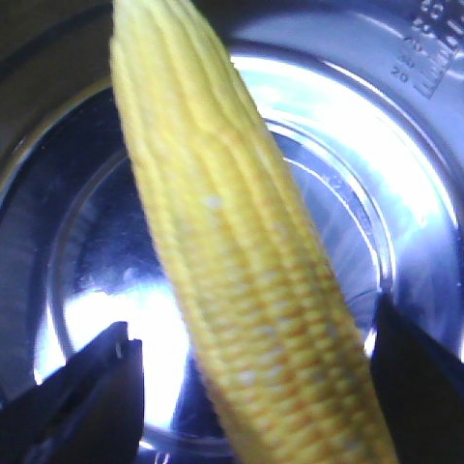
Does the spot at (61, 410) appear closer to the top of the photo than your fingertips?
no
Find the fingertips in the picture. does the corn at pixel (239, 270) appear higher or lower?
higher
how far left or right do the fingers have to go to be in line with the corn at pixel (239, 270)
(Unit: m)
0.005 meters to the left
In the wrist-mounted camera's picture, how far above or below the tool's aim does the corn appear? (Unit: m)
0.024 meters up
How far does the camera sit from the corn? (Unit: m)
0.103 meters
